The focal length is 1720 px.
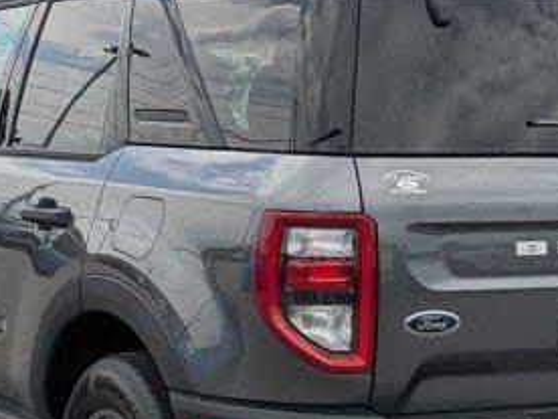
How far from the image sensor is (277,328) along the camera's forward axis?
400 centimetres

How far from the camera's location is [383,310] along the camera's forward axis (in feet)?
13.1

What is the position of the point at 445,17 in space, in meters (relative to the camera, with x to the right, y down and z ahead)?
(0.41, -0.47, 4.24)

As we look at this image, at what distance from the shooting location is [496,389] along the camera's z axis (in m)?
4.10

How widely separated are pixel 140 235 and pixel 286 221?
61cm

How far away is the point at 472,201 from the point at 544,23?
587 mm

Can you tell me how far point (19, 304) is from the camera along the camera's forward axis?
5.11 m

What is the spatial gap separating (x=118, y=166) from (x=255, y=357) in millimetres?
914

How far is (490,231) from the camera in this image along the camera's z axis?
13.5ft

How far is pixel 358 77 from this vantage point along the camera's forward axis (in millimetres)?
4141

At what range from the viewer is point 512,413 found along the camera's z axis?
13.5 ft

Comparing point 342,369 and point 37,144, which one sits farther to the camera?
point 37,144

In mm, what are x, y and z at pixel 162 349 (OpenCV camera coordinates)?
(-290, 348, 4302)

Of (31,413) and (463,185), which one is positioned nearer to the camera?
(463,185)

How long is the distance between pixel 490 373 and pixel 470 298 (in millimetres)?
190

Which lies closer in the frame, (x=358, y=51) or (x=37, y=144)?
(x=358, y=51)

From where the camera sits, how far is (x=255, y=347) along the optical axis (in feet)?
13.2

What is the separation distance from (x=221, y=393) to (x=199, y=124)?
2.50ft

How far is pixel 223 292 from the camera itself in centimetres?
412

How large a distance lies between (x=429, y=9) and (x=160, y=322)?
102 cm

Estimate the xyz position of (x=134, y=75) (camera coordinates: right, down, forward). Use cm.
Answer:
(-40, -37, 486)
